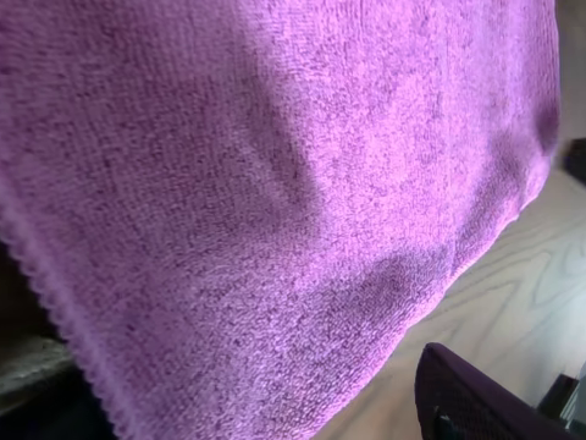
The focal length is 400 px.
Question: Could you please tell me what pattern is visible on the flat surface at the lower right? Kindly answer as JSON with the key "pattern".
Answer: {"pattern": "wood grain"}

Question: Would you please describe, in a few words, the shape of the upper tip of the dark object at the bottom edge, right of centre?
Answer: Rounded and blunt

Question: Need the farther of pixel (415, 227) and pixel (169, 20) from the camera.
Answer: In terms of distance to the camera, between pixel (415, 227) and pixel (169, 20) the larger belongs to pixel (415, 227).

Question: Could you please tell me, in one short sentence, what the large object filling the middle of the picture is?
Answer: It is a purple cloth, which looks like a towel.

